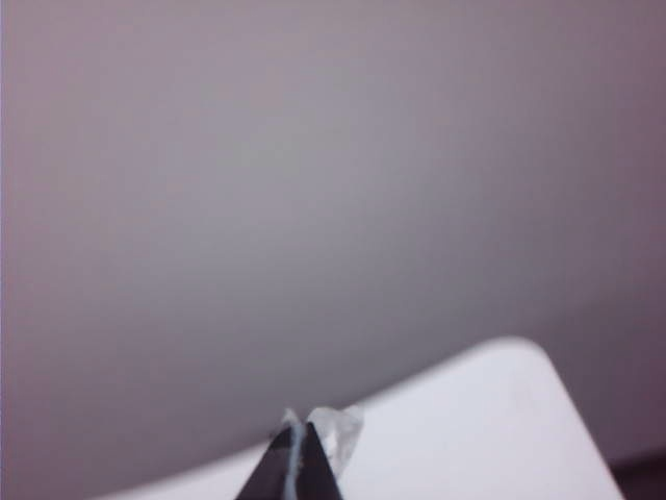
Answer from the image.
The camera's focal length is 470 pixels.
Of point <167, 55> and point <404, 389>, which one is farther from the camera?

point <167, 55>

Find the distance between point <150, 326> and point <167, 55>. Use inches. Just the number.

19.3

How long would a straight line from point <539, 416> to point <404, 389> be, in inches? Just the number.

6.0

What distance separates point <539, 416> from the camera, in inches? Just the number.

16.2

